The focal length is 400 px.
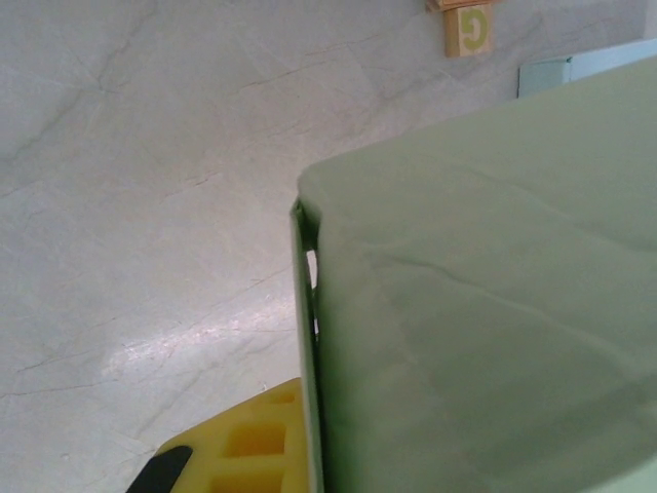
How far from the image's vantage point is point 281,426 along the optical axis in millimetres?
70

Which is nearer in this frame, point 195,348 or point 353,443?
point 353,443

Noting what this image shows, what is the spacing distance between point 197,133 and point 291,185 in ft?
0.22

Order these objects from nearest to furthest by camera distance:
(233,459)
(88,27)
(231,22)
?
(233,459) → (88,27) → (231,22)

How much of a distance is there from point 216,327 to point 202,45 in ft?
0.59

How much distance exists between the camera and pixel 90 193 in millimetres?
226

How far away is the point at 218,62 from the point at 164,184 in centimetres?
7.8

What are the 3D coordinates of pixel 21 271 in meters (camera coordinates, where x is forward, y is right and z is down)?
(0.224, -0.169, 0.013)

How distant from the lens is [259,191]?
26.5 centimetres

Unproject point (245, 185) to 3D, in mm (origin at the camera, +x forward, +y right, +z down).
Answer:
(260, -50, -40)

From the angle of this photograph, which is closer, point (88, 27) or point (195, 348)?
point (88, 27)

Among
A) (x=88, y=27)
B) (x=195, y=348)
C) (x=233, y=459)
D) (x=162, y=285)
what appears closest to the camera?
(x=233, y=459)

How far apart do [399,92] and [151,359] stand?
252 mm

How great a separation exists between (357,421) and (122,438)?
278 mm

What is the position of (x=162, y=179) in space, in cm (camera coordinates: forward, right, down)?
(23.9, -9.5, -4.1)

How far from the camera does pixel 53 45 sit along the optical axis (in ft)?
0.65

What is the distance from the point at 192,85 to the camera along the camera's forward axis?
230mm

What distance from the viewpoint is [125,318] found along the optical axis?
25.6 centimetres

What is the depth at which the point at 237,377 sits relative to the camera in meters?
0.30

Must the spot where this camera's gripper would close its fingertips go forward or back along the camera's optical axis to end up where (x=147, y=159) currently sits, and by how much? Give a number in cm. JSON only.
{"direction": "forward", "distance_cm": 13.9}

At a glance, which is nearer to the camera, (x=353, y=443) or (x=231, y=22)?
(x=353, y=443)

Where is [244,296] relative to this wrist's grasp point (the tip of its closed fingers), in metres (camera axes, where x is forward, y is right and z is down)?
(0.192, -0.056, -0.001)

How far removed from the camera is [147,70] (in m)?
0.22

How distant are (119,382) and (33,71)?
191 millimetres

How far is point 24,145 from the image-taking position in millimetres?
207

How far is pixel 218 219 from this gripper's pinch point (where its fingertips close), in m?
0.19

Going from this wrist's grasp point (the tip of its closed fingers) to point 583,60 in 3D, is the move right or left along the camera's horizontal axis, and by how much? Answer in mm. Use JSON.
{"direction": "right", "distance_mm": 187}
